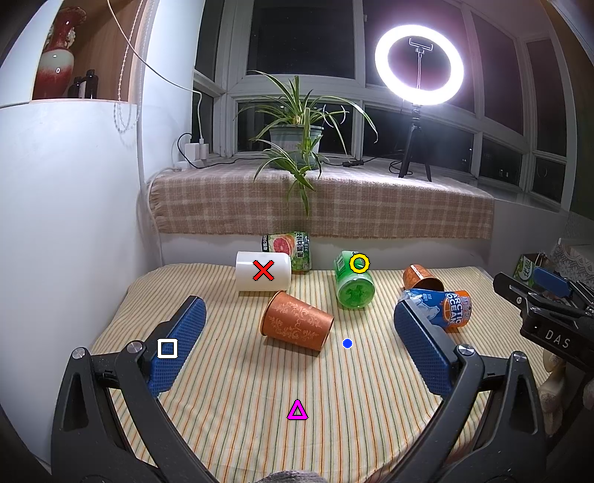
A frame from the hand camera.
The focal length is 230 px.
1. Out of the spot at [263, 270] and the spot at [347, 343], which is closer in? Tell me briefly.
Closer: the spot at [347, 343]
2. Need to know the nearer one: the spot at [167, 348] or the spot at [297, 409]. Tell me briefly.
I'd say the spot at [167, 348].
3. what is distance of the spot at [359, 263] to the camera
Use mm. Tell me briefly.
Close to 403 mm.
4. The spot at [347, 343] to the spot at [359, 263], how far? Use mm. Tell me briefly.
Best guess: 150 mm.
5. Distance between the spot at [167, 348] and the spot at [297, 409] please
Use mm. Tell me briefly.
Estimated: 212 mm.
